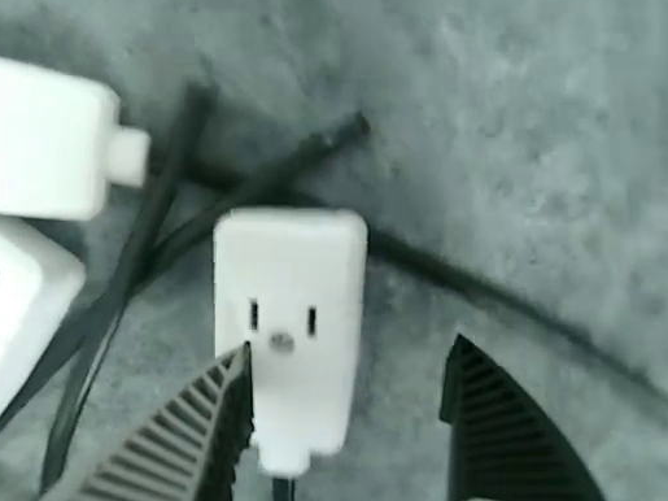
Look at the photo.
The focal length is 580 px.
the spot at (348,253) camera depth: 11 cm
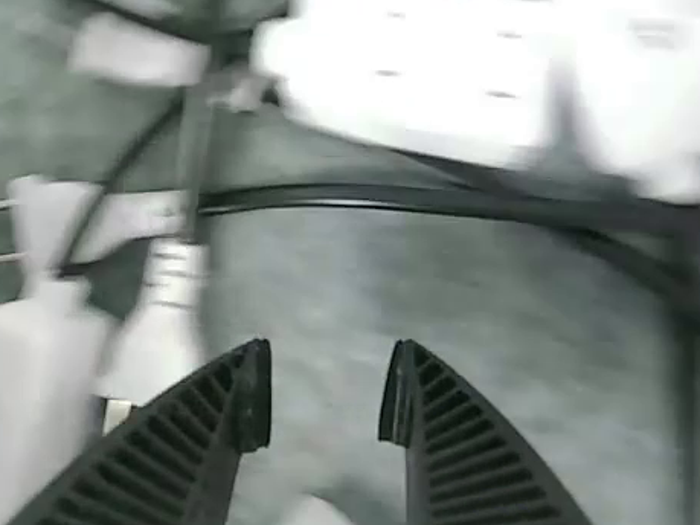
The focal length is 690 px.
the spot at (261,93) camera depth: 16 cm
